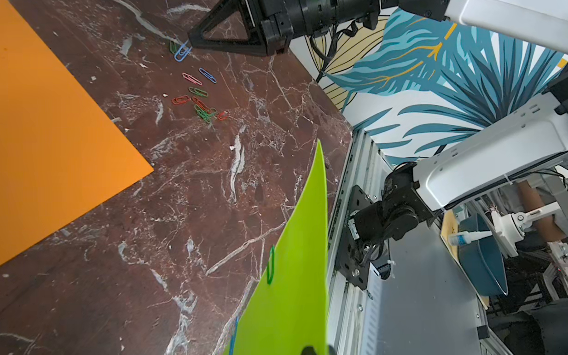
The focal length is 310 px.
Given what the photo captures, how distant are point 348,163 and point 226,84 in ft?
0.987

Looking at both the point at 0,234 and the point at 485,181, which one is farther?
the point at 485,181

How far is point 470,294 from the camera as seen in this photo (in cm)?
78.8

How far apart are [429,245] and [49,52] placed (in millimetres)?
781

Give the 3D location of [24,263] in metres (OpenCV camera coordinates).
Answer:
(-0.188, 0.059, 0.248)

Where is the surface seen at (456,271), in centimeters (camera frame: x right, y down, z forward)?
(47.7, 24.1, 79.7)

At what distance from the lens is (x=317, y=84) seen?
28.33 inches

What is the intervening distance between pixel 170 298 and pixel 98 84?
0.728 ft

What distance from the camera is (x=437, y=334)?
586mm

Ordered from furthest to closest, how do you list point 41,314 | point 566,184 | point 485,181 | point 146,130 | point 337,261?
point 566,184 → point 337,261 → point 485,181 → point 146,130 → point 41,314

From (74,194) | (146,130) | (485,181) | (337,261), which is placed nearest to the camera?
(74,194)

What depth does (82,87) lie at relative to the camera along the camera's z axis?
337 mm

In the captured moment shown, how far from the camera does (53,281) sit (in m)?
0.253

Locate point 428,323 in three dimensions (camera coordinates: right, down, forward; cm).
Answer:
(29.1, 27.3, 58.5)

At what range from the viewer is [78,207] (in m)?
0.286

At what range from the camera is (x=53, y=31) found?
343 mm

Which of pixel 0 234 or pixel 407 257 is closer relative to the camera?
pixel 0 234

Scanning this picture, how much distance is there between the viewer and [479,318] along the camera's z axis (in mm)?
761

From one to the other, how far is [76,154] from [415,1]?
0.352m

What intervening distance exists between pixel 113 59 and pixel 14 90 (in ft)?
0.348

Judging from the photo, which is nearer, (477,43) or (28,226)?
(28,226)

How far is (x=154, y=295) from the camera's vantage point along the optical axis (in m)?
0.294

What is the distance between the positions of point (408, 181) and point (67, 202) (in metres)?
0.412
